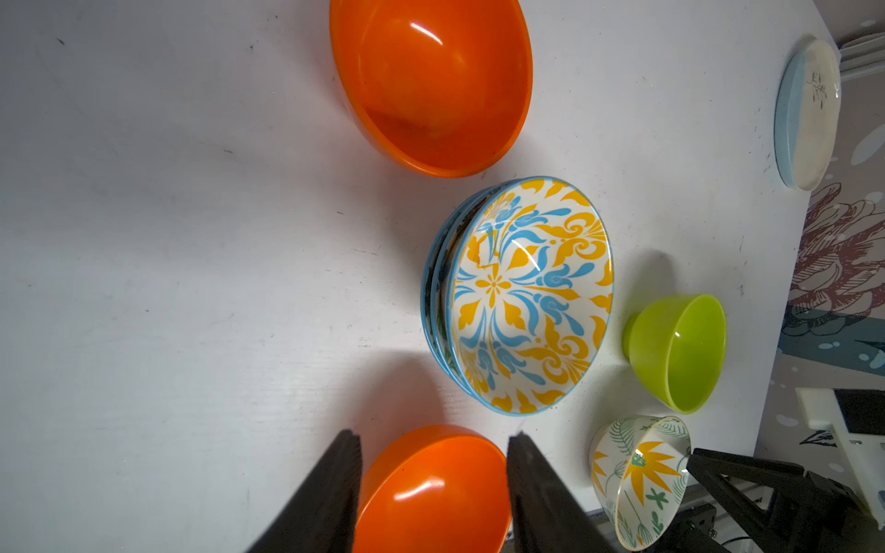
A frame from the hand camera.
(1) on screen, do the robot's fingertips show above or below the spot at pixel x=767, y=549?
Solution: Above
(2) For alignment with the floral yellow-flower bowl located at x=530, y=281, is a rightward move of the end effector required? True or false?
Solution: True
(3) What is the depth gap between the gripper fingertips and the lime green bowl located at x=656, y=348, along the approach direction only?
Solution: 160 millimeters
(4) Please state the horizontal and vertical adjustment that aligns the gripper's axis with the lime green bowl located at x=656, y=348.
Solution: Right by 200 millimeters / down by 99 millimeters
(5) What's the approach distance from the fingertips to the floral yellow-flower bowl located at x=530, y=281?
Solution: 129 millimeters
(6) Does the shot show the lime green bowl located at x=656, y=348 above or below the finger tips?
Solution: Above
